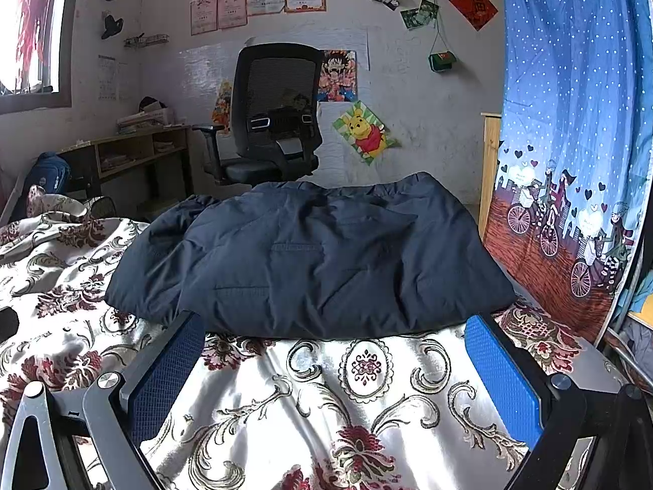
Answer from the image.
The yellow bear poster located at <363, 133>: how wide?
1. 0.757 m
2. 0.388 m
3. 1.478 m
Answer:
2
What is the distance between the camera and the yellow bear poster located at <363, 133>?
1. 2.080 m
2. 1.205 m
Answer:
1
